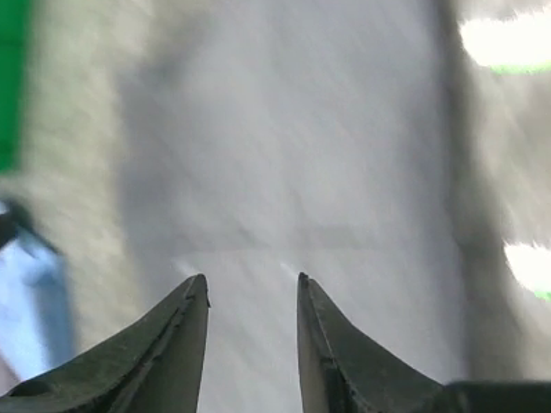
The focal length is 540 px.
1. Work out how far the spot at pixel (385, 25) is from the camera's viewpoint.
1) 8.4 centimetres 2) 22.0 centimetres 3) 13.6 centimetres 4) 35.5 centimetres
2
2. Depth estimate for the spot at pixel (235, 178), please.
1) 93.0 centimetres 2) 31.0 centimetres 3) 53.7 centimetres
2
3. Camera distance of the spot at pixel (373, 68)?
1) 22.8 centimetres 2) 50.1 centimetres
1
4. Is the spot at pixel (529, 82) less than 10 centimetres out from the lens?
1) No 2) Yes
1
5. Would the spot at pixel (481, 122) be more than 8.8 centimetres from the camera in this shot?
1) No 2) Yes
2
